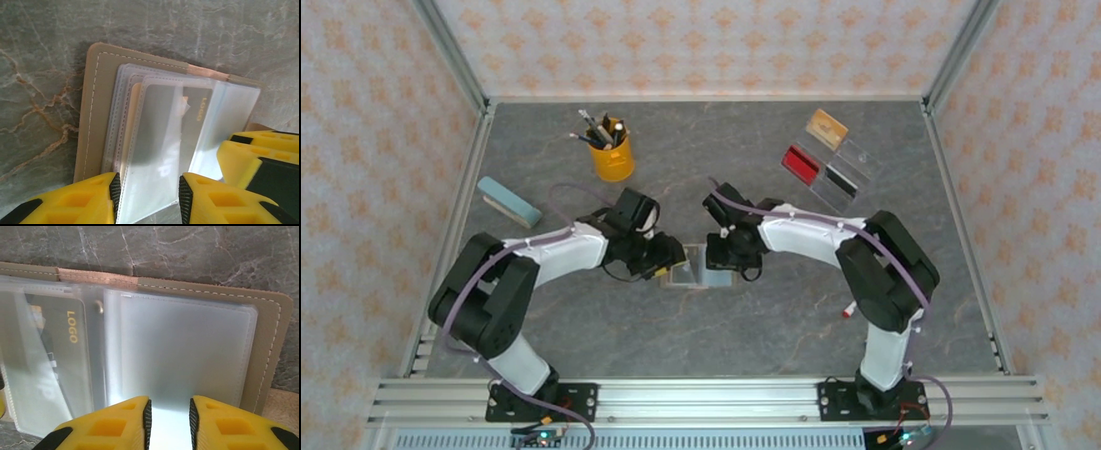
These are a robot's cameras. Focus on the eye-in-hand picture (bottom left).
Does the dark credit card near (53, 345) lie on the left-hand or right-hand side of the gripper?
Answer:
Easy: left.
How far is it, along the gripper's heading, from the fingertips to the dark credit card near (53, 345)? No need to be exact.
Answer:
0.02 meters ahead.
